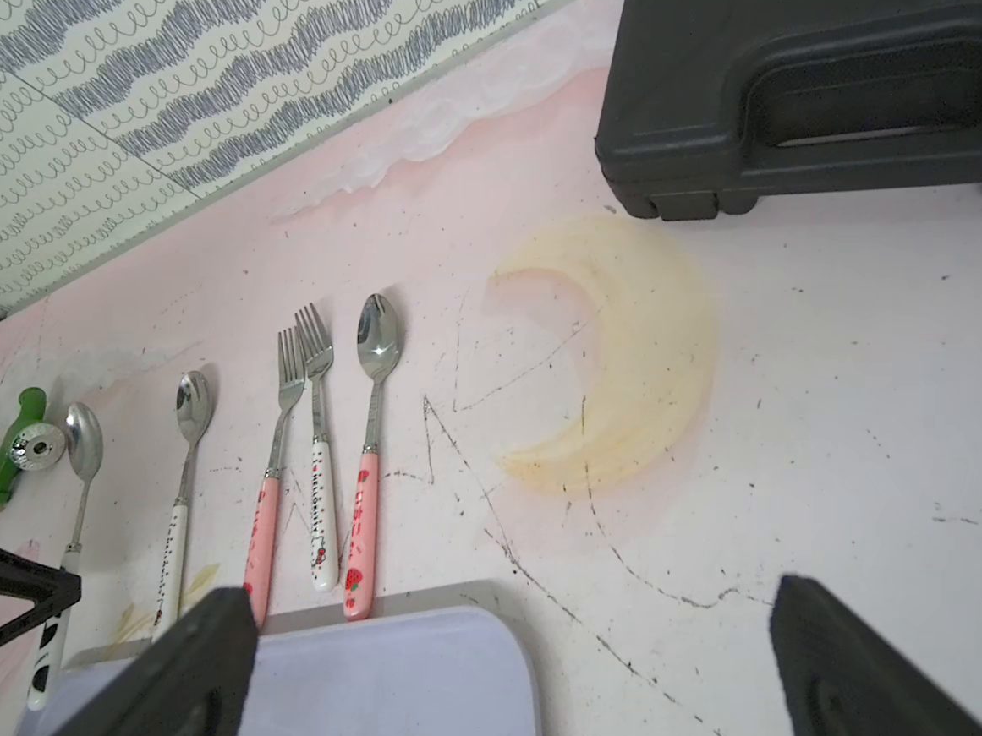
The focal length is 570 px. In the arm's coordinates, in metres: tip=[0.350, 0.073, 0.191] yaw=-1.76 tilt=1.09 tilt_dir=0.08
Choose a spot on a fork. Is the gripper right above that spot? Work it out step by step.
Fork: pixel (319, 344)
Going straight down, the gripper lands at: (709, 654)
Error right in the picture ~ -0.242 m
Error up in the picture ~ 0.182 m
Picture right, in the arm's axes = (cos(yaw), sin(yaw)) = (cos(-1.76), sin(-1.76)) = (-0.188, -0.982)
Picture up, in the arm's axes = (-sin(yaw), cos(yaw)) = (0.982, -0.188)
Move = error right * picture right + error up * picture up = -0.242 * (-0.188, -0.982) + 0.182 * (0.982, -0.188) = (0.224, 0.203) m
Goal = tip + move = (0.350, 0.073) + (0.224, 0.203) = (0.574, 0.276) m
Distance to move = sqrt(0.224**2 + 0.203**2) = 0.302 m
Lined up (within 0.02 m)? 0.302 >= 0.02, so no
